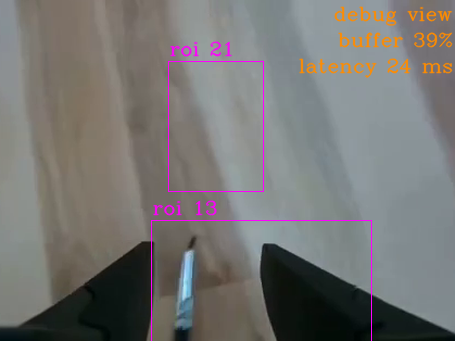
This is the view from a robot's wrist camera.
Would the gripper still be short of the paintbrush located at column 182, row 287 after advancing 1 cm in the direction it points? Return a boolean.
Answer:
True
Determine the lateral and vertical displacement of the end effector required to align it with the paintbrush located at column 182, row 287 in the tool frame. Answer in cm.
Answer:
0.8 left; 2.9 down
